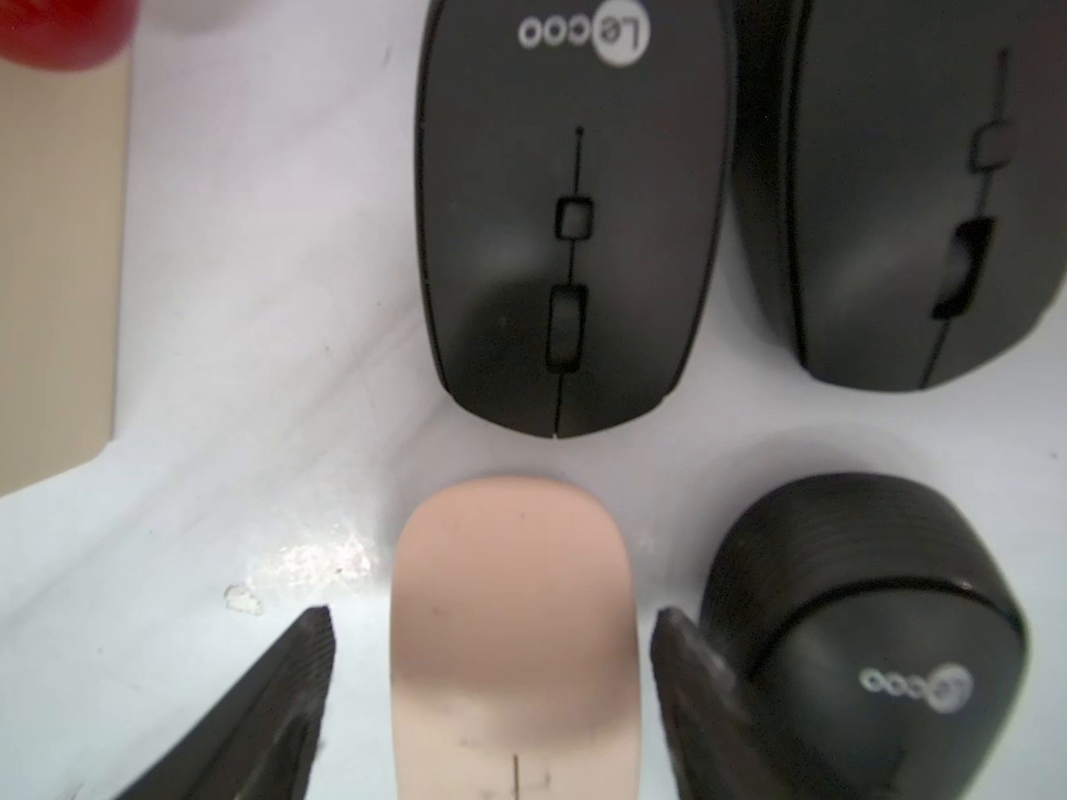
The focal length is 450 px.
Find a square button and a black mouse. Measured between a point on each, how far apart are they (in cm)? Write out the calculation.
Square button: at (995, 137), depth ~ 7.4 cm
Black mouse: at (573, 121), depth ~ 7.6 cm
Offset in the image plane ~ 7.0 cm
Depth offset = 7.6 - 7.4 = 0.2 cm
Total distance = sqrt(offset in the image plane**2 + depth offset**2) = sqrt(7.0**2 + 0.2**2) = 7.0 cm
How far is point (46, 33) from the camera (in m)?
0.073
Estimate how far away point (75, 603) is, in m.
0.125
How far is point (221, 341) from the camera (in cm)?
11.3
